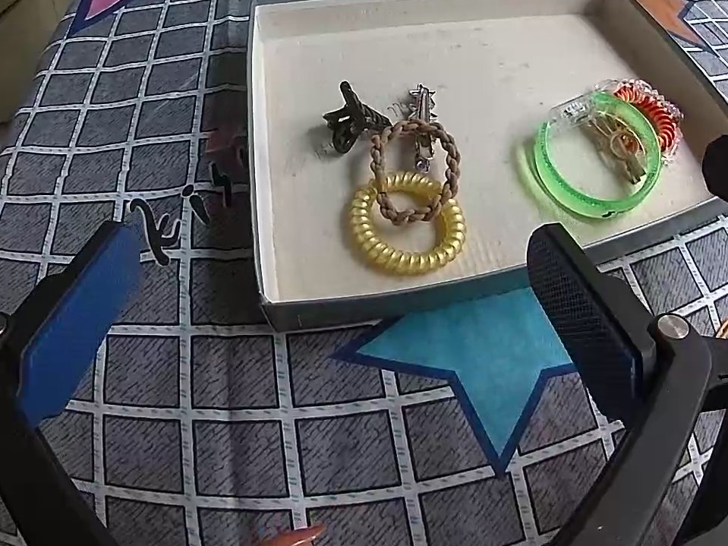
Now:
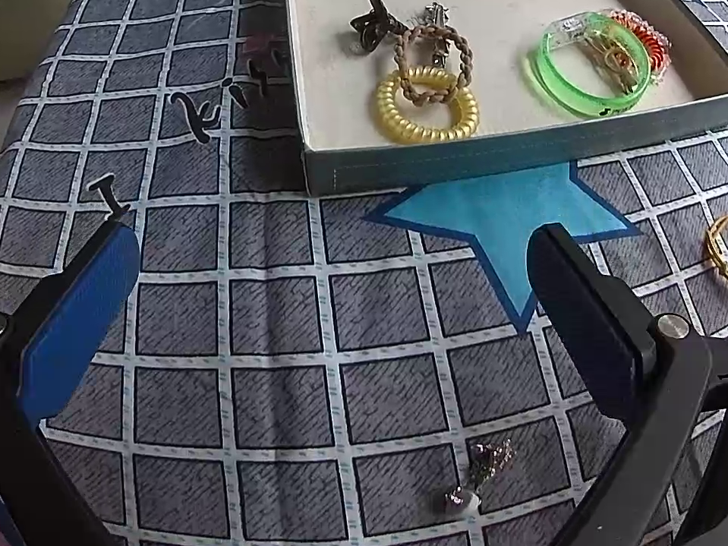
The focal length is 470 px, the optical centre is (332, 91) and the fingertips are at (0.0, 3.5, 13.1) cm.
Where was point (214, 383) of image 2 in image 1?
[181, 519]
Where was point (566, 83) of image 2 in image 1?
[566, 185]
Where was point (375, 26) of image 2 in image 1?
[350, 123]
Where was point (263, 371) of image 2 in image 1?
[229, 512]
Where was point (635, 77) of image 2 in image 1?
[642, 165]
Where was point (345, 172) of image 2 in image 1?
[309, 316]
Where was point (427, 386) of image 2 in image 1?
[396, 529]
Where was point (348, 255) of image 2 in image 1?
[316, 397]
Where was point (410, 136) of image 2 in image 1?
[386, 261]
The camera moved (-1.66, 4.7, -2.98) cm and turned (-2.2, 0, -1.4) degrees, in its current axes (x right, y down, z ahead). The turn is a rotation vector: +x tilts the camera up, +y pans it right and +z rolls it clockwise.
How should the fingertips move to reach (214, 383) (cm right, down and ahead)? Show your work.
Same point in image 1: (181, 519)
Lens distortion: too large to triangulate
Estimated depth ≈ 15.5 cm
Right of the camera ≈ -4.6 cm
Down from the camera ≈ 11.5 cm
From the fingertips = (right, down, depth) − fingertips = (-4.6, 11.5, 15.5) − (0.0, 3.5, 13.1) = (-4.6, 8.0, 2.4) cm
Between the fingers? no
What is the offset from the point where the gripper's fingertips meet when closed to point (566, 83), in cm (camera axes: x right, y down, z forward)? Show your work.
Same point in image 1: (566, 185)
Lens distortion: too large to triangulate
Estimated depth ≈ 24.6 cm
Right of the camera ≈ 13.5 cm
Down from the camera ≈ -0.4 cm
From the fingertips = (right, down, depth) − fingertips = (13.5, -0.4, 24.6) − (0.0, 3.5, 13.1) = (13.5, -3.9, 11.5) cm
Between the fingers? no
